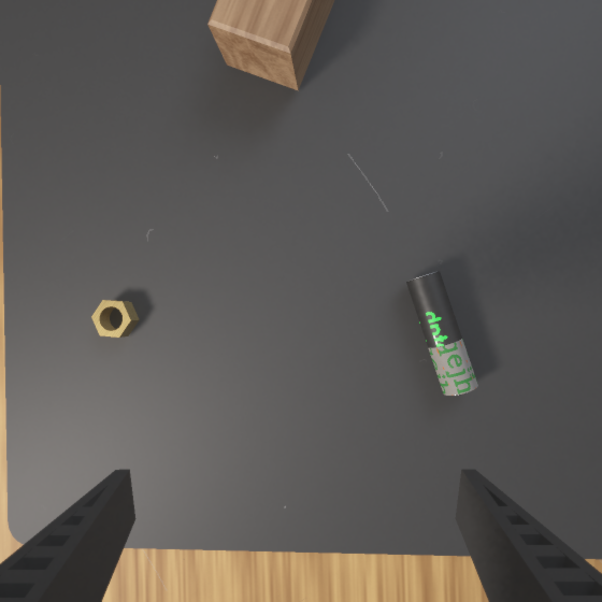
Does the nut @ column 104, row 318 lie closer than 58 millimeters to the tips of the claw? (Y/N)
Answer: N
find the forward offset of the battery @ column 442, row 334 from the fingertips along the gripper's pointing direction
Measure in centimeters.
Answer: 7.6 centimeters
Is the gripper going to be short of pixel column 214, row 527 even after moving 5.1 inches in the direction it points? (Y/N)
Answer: N
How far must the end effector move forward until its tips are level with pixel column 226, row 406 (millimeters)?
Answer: 89 millimeters
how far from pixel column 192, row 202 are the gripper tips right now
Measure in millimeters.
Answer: 141 millimeters
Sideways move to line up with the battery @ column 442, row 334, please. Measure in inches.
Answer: right by 2.3 inches
